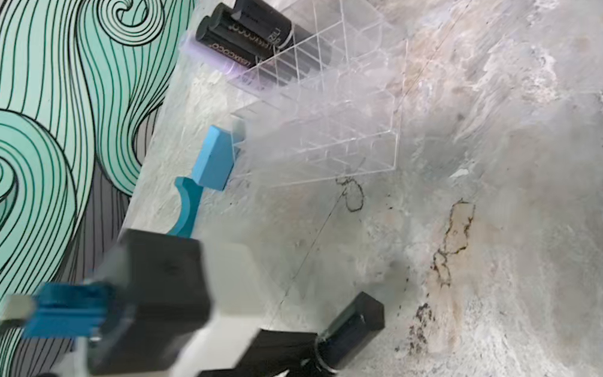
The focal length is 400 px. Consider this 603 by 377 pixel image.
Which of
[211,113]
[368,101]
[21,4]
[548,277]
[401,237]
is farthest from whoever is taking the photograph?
[21,4]

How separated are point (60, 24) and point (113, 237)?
31.1cm

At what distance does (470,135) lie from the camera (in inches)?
8.15

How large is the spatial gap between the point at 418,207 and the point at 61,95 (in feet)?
1.968

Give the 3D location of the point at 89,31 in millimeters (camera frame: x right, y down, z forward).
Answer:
(-319, -227, 642)

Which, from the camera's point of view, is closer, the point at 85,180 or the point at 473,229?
the point at 473,229

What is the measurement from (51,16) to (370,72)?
557 mm

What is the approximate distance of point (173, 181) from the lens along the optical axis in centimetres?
52.3

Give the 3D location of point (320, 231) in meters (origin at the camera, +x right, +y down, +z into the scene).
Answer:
(0.016, 0.027, 0.289)

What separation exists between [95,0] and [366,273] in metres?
0.616

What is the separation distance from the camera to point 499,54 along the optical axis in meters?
0.199

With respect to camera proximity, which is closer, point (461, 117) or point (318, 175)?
point (461, 117)

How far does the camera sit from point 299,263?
30.4cm

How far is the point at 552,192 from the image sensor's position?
17.2cm

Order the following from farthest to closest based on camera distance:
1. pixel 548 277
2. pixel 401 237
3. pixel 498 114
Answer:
pixel 401 237 → pixel 498 114 → pixel 548 277

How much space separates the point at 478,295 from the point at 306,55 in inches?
8.58

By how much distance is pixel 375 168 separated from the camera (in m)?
0.257

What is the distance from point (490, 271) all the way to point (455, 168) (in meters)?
0.053

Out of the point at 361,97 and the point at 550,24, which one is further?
the point at 361,97

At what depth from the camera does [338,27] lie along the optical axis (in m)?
0.303

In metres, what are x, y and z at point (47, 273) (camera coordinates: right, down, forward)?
(-0.367, 0.113, 0.651)

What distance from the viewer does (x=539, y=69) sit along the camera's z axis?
0.181 meters

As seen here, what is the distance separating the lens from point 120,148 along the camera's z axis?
0.688 meters
